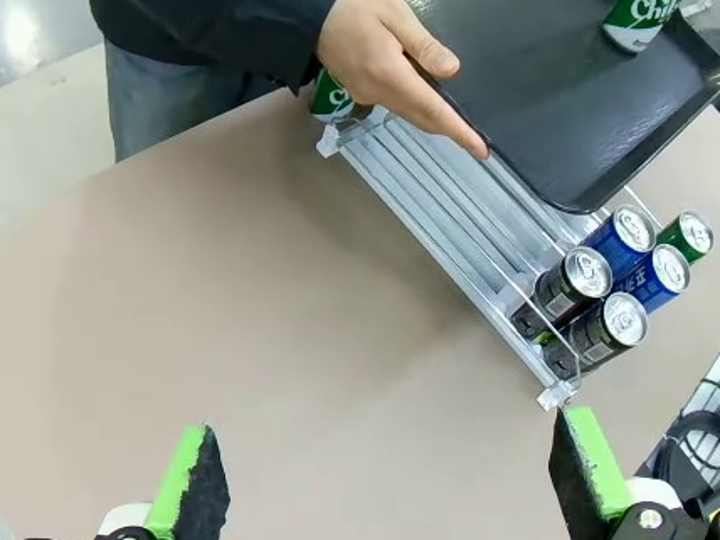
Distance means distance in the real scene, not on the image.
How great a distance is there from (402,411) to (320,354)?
95mm

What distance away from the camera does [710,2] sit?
3.06 meters

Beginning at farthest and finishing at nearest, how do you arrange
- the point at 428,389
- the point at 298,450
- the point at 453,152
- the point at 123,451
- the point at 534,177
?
the point at 453,152
the point at 428,389
the point at 298,450
the point at 123,451
the point at 534,177

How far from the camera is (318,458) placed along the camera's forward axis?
20.63 inches

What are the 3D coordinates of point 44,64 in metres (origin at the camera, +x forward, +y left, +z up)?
(1.671, 0.991, 0.647)

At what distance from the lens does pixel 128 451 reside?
0.48 m

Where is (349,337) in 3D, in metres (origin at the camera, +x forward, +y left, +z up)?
(0.582, 0.010, -0.064)

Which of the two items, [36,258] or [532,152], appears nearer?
[532,152]

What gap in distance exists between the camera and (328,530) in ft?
1.63

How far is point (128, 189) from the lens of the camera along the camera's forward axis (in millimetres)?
589

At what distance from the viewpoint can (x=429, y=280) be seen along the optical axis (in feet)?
2.08

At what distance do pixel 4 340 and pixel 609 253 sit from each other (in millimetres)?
578

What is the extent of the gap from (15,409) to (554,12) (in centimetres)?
63.0

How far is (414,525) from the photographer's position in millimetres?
517

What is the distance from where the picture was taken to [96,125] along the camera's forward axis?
162.3cm

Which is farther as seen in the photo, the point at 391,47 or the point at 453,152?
the point at 453,152

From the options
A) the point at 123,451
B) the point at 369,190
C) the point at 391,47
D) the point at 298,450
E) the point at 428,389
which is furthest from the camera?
the point at 369,190

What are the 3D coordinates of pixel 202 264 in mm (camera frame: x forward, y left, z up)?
(574, 151, 5)

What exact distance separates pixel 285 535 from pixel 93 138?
4.739 ft

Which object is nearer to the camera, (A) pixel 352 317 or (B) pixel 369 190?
(A) pixel 352 317

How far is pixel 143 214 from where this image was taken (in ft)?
1.91

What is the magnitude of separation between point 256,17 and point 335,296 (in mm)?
282

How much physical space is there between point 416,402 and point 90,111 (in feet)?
4.88
